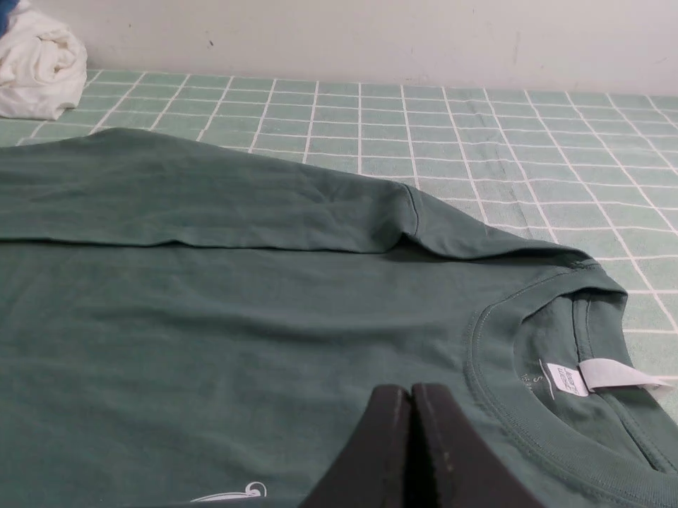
Q: Is point x=556, y=212 more distant from the camera than 8 inches? (yes/no)
A: yes
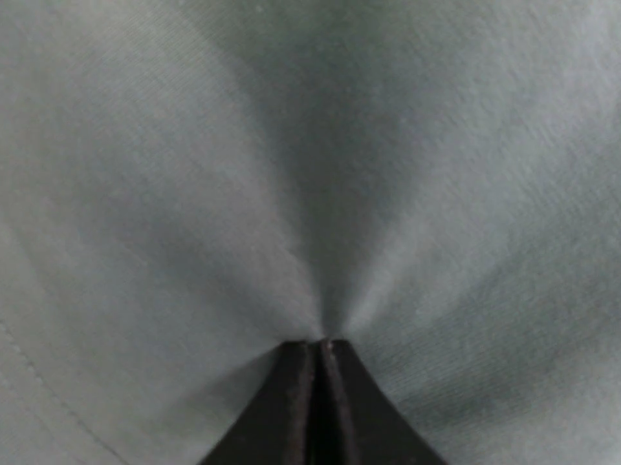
Q: Is point x=545, y=172 more distant from the camera than 8 inches? (yes/no)
A: no
